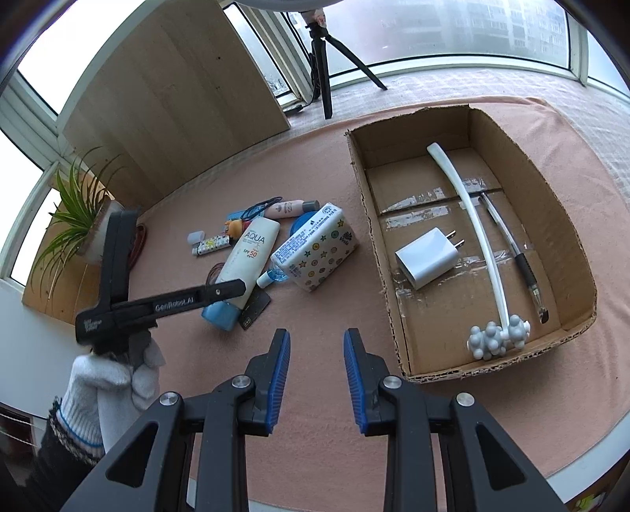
Estimate how far point (x=191, y=379) lies from point (x=195, y=251) in the physical scene. 19 centimetres
Is it the case that point (x=507, y=320) is closer to the camera than point (x=191, y=379)? Answer yes or no. yes
Give the depth of point (x=324, y=277) relative to the camera. 25 centimetres
Which would the camera see as farther away: point (x=332, y=274) or point (x=169, y=288)? point (x=169, y=288)
Estimate depth: point (x=295, y=325). 24 centimetres
How distant is point (x=507, y=320) from point (x=295, y=325)? 19 centimetres
